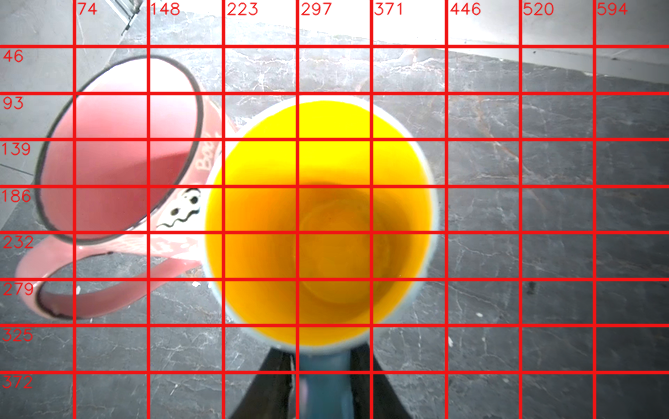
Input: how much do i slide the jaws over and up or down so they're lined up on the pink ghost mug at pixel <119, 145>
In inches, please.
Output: Left: 4.5 in and up: 2.3 in
